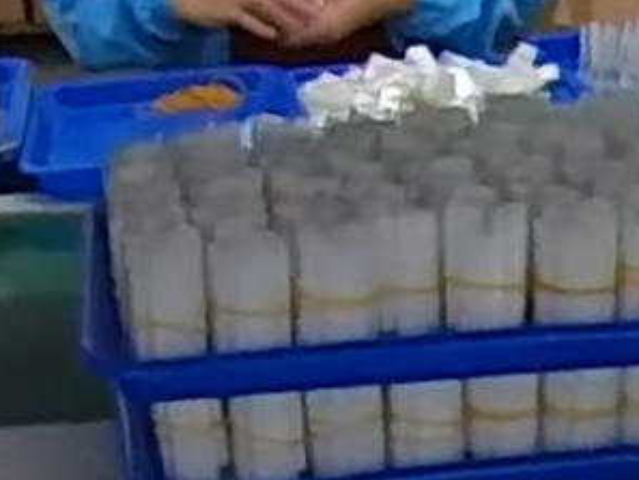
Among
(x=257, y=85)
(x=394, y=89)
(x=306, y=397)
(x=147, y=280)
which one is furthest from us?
(x=257, y=85)

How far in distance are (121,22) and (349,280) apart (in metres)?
0.98

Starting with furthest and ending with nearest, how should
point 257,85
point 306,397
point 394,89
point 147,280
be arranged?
point 257,85 > point 394,89 > point 306,397 > point 147,280

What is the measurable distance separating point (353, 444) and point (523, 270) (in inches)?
4.66

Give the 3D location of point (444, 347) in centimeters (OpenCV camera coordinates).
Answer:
(5.5, 4.8, 68.4)

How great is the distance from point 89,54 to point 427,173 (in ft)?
3.20

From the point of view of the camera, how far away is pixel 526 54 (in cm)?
143.6

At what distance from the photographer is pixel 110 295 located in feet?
2.31

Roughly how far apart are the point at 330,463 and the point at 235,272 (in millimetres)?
117

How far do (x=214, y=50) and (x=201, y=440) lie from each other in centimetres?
94.2

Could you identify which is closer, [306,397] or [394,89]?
[306,397]

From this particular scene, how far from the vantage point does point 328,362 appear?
2.243 feet

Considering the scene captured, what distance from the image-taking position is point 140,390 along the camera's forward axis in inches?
26.11

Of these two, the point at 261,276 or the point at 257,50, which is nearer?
the point at 261,276

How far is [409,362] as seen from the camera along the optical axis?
686mm

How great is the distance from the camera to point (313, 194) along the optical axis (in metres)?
0.72

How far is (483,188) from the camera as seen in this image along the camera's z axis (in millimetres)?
708

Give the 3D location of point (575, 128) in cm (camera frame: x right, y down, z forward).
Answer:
(13.0, -5.7, 80.3)

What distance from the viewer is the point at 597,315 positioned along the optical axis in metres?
0.68

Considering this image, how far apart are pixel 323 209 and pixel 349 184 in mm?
32

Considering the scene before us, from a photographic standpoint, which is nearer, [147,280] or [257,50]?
[147,280]

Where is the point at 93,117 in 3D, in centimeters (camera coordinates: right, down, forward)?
(-21.9, -11.9, 147.1)

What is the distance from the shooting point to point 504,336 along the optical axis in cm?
68.7
